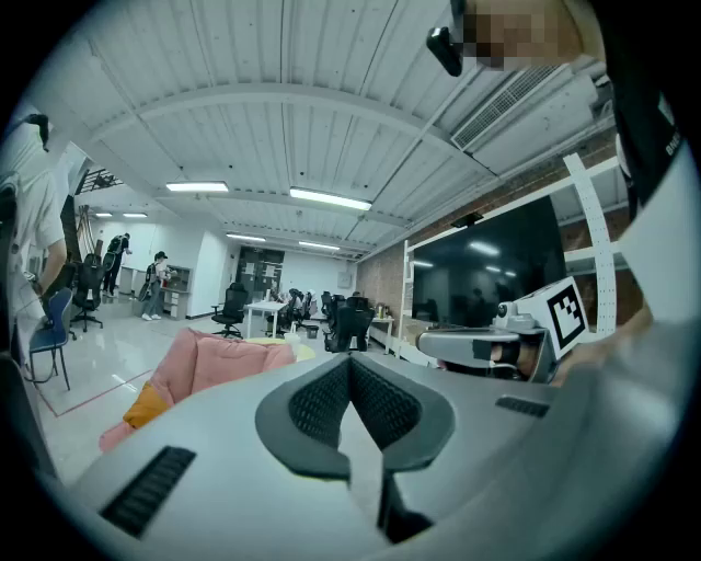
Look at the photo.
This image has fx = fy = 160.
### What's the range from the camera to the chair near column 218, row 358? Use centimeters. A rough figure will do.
Somewhere near 61 cm.

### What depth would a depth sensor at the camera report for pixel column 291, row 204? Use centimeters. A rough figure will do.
279 cm or so.

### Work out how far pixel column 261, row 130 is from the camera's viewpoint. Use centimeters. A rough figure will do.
About 140 cm.

